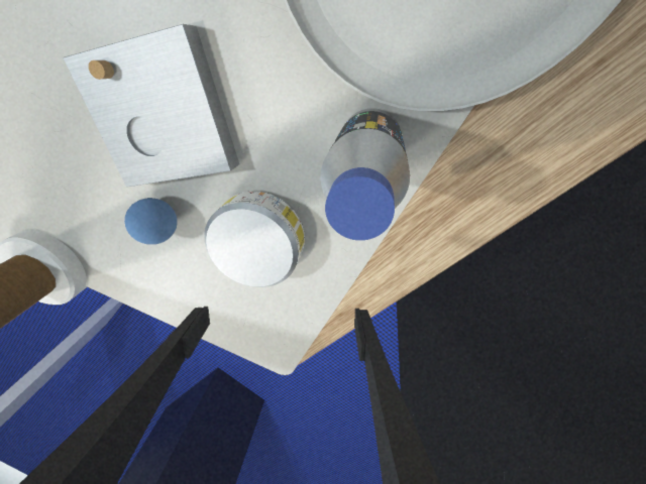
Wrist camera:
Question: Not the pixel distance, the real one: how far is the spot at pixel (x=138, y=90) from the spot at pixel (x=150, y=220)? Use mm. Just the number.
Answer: 102

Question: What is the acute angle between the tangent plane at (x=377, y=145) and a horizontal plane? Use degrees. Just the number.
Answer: 68

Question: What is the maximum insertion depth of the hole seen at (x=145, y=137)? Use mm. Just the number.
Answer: 3

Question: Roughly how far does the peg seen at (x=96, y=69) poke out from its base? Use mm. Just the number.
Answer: 10

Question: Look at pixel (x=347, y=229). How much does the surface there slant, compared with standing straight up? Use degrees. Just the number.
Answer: 90

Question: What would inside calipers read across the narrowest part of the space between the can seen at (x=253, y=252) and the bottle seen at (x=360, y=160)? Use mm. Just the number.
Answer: 64

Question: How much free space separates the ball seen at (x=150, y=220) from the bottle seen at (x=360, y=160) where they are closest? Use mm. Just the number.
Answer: 161

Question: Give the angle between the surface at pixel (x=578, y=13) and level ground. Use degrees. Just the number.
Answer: 23

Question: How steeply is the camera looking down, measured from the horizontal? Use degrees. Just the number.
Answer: 59

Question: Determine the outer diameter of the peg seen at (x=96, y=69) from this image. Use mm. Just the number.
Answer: 12

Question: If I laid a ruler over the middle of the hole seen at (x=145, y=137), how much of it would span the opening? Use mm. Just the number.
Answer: 31

